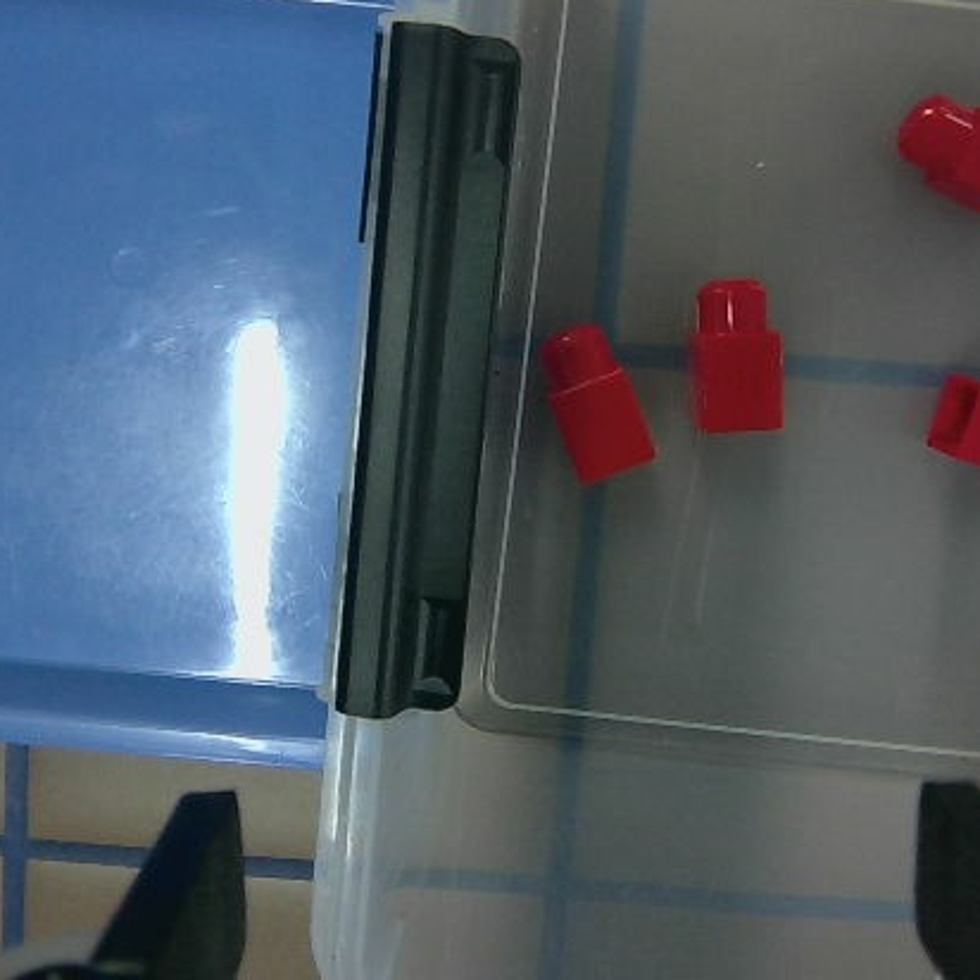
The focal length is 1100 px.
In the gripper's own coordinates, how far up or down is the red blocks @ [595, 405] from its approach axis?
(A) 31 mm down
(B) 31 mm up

(B)

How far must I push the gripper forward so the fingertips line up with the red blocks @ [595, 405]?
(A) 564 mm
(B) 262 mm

(B)

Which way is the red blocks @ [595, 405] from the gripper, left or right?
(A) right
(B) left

(A)

